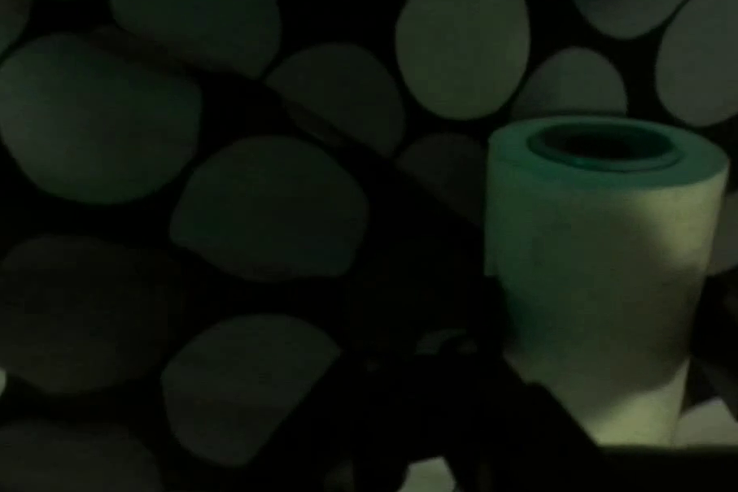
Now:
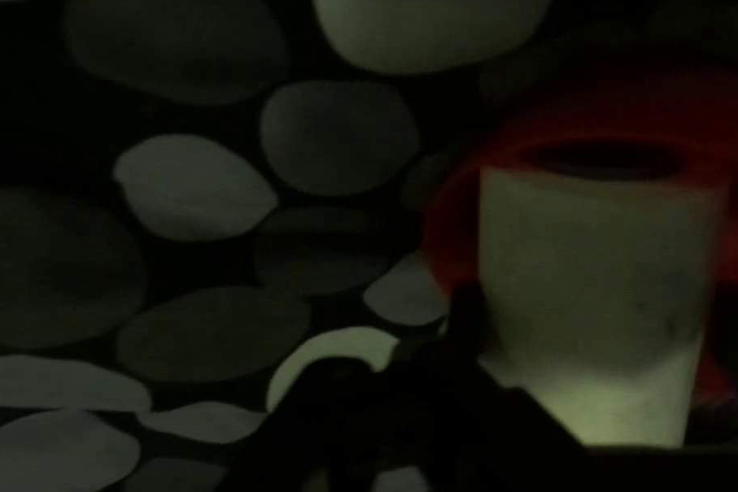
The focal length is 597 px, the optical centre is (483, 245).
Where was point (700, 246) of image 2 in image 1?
moved
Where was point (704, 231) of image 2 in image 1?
moved
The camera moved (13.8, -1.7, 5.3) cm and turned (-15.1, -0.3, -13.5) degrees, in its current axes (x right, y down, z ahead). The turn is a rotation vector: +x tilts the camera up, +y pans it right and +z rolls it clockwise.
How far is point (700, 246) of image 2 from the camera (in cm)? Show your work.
In image 1: it moved, so can't triangulate
Depth ~ 13.9 cm
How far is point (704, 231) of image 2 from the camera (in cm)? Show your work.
In image 1: it moved, so can't triangulate
Depth ~ 13.8 cm
